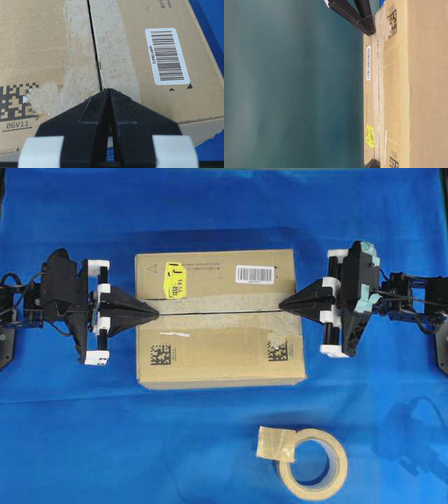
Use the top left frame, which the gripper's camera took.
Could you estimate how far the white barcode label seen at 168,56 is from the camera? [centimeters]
18 cm.

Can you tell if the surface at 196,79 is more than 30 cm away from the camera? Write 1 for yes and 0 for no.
0

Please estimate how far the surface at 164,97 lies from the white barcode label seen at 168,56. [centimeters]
4 cm.

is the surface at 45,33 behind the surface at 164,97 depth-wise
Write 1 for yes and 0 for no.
1

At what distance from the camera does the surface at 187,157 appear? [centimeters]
8 cm.

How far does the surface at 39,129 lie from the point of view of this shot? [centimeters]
9 cm.

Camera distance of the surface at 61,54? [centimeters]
18 cm.

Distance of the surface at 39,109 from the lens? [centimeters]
16 cm.

